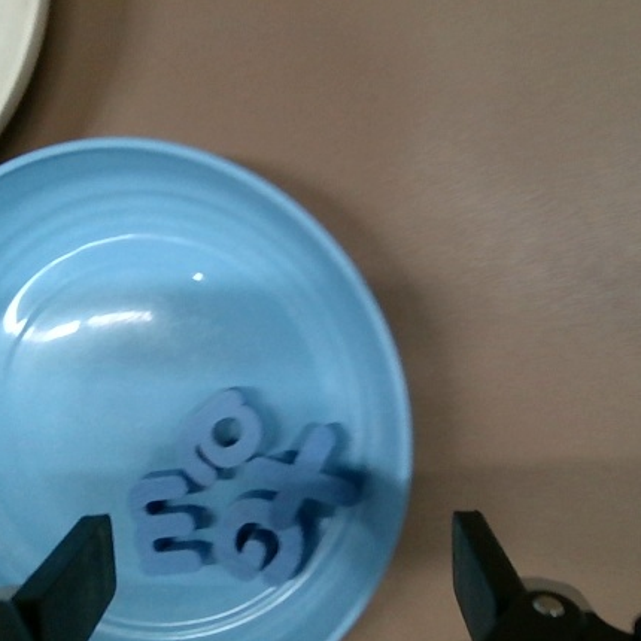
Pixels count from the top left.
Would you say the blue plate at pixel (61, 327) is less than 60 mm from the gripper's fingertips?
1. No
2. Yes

1.

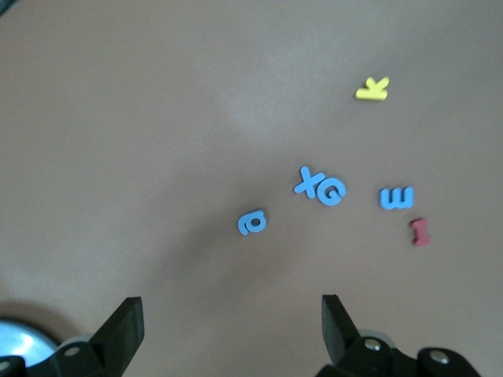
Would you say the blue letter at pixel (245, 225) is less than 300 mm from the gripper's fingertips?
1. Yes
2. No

1.

